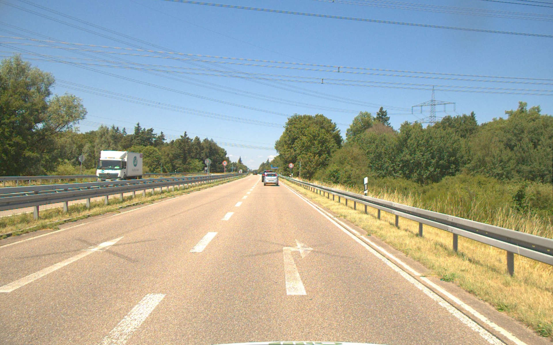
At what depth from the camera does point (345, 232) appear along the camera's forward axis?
12249 mm

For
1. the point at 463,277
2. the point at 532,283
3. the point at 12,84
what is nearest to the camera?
the point at 532,283

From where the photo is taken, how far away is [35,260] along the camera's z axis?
7902 mm

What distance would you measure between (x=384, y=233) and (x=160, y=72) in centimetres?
3791

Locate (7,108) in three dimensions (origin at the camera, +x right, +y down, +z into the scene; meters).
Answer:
(-29.79, -6.39, 50.63)

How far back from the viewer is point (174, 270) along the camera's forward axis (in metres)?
7.29

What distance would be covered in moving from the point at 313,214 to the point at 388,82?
35.1 m

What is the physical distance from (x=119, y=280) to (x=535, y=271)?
22.6ft

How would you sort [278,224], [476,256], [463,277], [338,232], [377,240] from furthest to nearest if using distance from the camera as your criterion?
[278,224] → [338,232] → [377,240] → [476,256] → [463,277]

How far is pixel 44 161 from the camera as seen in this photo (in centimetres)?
5850

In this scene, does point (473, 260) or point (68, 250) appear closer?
point (473, 260)

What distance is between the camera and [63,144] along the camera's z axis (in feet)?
211

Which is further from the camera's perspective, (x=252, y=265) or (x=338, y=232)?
(x=338, y=232)

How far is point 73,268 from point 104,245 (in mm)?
2388

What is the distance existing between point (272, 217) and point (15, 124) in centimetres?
4776

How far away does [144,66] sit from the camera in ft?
147

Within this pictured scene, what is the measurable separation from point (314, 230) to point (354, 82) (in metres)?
38.3

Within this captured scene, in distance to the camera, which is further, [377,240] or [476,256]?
[377,240]

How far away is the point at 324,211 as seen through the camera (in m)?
19.0

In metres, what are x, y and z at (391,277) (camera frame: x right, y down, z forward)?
(1.65, 1.54, 6.97)

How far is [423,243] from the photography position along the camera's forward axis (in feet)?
32.1

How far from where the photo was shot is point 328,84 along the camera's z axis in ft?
158

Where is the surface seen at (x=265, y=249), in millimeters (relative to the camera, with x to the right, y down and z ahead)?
(-303, 1535, 9311)
